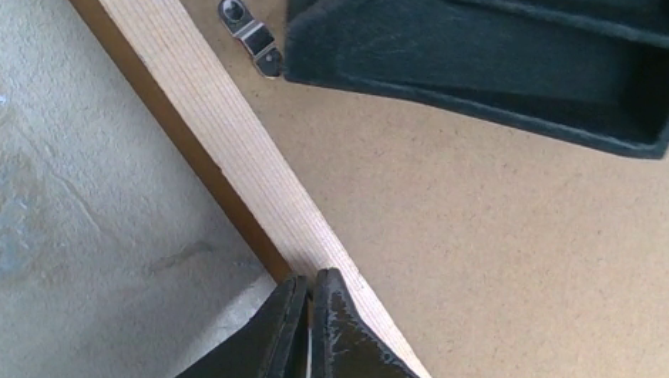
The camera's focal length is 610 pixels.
### Give me the direct distance from the spot at (648, 286) to the spot at (195, 57). Measure in cm. No need to be exact.
20cm

### In the actual world, the spot at (335, 17) is how far from the spot at (328, 134)? Measure in cm. No need to be exact.
5cm

### The spot at (274, 193) and the spot at (229, 7): distance? Measure in cm. No need to be exact.
5cm

### Next: the spot at (275, 185) or the spot at (648, 286), which is closer to the camera?
the spot at (275, 185)

### Between the spot at (335, 17) and the spot at (229, 7), which is at greater depth?
the spot at (229, 7)

### I'd like the distance from the camera to the spot at (274, 193). Measure in cm. No need to be exact.
15cm

### What distance separates the spot at (328, 134) from the camera? Measure in cm. No need to be exact.
16cm

### Would you say the spot at (195, 57) sits under 30cm away from the camera?
yes

